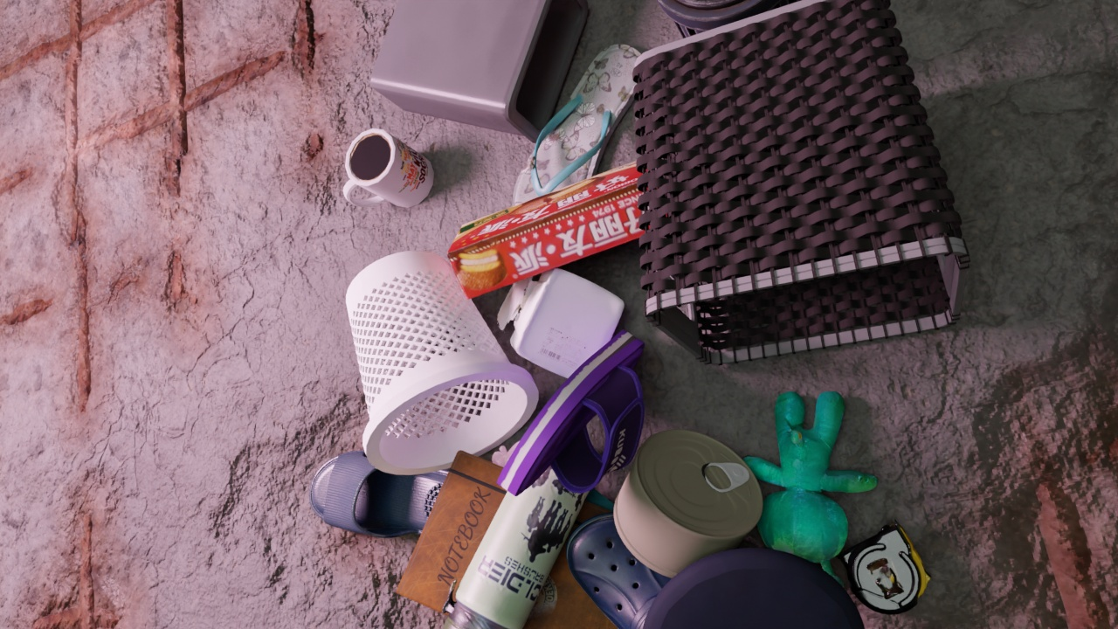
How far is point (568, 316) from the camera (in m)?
0.868
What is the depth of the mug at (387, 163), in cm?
103.3
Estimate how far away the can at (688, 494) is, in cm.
77.7
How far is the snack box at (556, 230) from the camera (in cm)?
88.0
